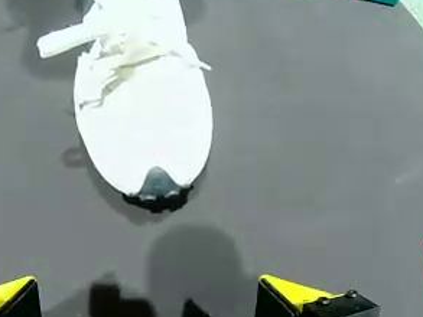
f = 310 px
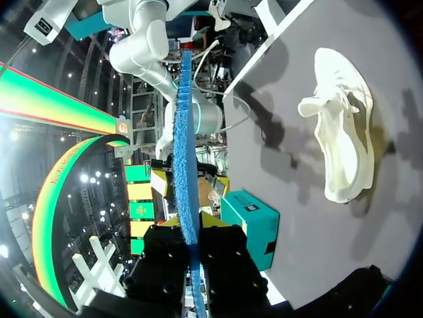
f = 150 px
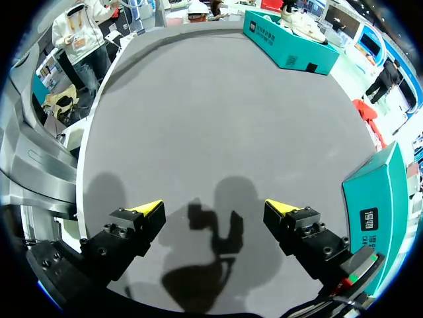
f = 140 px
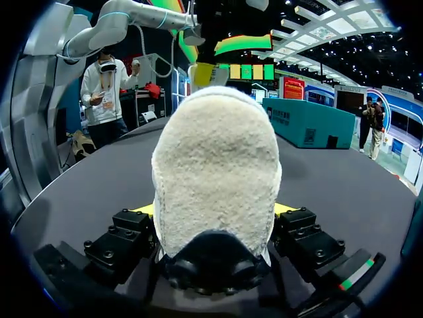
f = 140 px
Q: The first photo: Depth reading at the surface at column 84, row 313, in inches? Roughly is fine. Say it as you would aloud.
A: Eight inches
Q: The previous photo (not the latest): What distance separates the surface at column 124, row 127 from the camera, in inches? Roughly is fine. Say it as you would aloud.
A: Eleven inches
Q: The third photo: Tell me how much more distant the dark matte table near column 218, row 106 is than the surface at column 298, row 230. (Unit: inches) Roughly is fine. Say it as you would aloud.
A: Ten inches
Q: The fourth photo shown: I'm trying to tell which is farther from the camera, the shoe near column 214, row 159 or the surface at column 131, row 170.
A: The surface at column 131, row 170
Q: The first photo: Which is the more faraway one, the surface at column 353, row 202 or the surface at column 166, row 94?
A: The surface at column 353, row 202
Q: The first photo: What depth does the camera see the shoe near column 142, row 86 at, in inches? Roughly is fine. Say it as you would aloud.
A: Eight inches
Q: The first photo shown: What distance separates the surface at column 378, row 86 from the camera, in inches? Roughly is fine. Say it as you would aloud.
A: Fourteen inches
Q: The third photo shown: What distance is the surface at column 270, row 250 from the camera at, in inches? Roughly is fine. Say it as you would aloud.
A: Seven inches
